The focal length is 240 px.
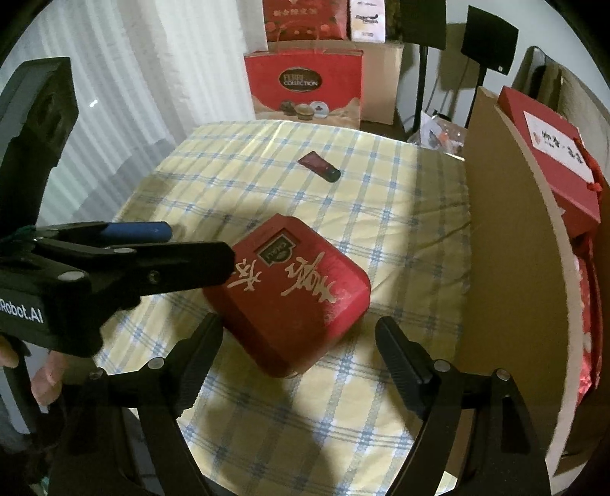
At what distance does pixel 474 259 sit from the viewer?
0.563 feet

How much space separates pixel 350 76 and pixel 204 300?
0.572 m

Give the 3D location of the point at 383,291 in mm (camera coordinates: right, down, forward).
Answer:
(65, 29, 173)

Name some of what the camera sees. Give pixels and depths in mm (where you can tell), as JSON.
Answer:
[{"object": "tall cardboard box", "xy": [503, 244]}, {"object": "red tea tin", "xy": [294, 294], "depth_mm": 113}, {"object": "red gift box", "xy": [553, 160]}, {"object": "tabletop", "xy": [267, 160], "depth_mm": 269}]

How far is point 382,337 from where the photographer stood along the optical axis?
0.102 m

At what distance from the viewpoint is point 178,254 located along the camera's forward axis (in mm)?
76

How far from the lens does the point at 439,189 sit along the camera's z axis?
0.732 feet

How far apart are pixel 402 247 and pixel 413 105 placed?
3.171 ft

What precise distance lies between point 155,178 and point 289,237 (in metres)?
0.278

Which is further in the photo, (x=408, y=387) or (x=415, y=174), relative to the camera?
(x=415, y=174)

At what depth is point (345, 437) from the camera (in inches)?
4.68

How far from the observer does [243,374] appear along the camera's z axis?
0.487ft

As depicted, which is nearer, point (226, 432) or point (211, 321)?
point (211, 321)

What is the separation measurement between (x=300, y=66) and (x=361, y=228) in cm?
51.4

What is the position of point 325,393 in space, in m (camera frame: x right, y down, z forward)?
(0.018, 0.094, 0.138)

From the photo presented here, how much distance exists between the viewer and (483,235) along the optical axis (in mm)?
161

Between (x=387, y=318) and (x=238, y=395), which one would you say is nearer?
(x=387, y=318)

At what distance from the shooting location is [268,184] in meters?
0.246
